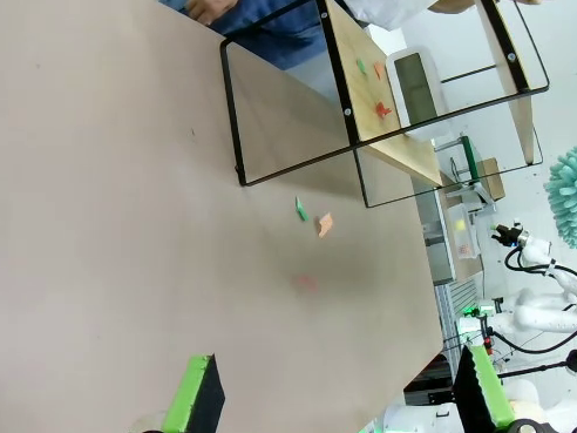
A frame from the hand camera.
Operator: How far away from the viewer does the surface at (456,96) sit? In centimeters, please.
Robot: 267.4 cm from the camera.
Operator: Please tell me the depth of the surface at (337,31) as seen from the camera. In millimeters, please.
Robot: I'd estimate 462 mm.
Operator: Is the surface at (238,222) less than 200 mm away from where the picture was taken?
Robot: no
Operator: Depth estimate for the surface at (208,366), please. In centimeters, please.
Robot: I'd estimate 12.8 cm.
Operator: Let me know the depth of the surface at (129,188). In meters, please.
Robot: Around 0.371 m.
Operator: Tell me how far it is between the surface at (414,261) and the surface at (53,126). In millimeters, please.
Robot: Best guess: 918 mm.
